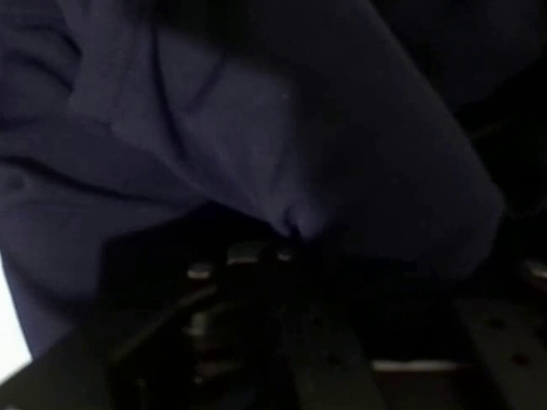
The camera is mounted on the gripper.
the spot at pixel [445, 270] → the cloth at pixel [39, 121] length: 0.103 m
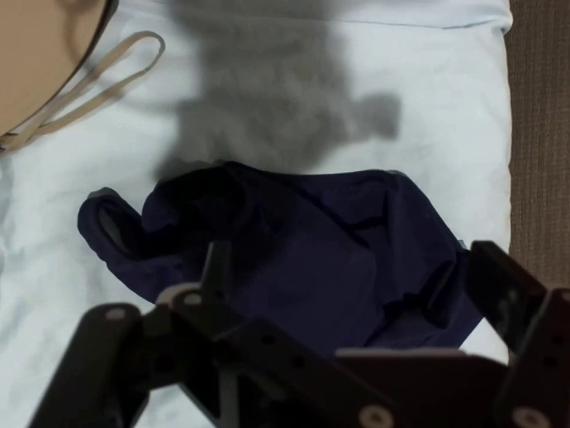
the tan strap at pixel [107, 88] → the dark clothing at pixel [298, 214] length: 0.159 m
